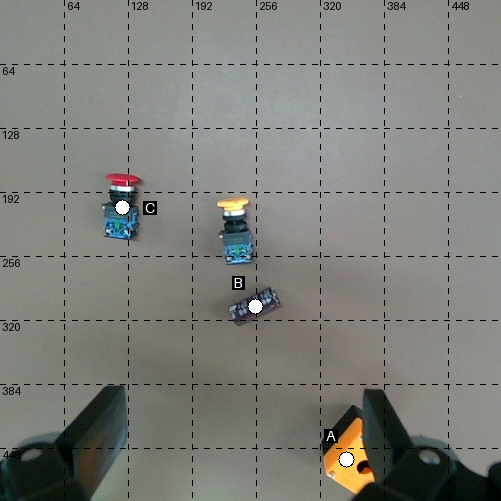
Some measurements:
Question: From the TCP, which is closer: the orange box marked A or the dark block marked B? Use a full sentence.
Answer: The fingertips lie closer to one of the orange box marked A and the dark block marked B: the dark block.

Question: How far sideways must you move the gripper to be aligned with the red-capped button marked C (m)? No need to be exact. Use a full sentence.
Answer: Lining my fingers up with the red-capped button marked C takes a sideways move of 0.17 m left.

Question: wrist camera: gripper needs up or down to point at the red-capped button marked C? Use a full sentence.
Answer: In image space, the end effector points at the red-capped button marked C after moving up.

